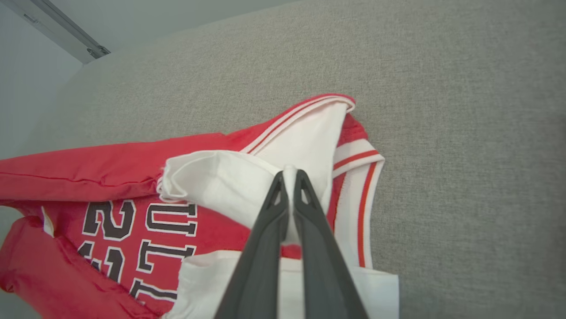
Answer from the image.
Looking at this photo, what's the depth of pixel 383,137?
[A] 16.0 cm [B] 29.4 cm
A
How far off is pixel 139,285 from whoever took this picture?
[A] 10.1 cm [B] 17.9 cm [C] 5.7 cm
B
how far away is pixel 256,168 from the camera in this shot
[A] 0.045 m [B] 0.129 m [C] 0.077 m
B
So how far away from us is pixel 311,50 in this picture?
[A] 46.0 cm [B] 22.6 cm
B
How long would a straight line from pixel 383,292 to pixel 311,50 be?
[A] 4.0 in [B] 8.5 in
B
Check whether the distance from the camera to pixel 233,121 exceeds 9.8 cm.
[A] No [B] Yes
B
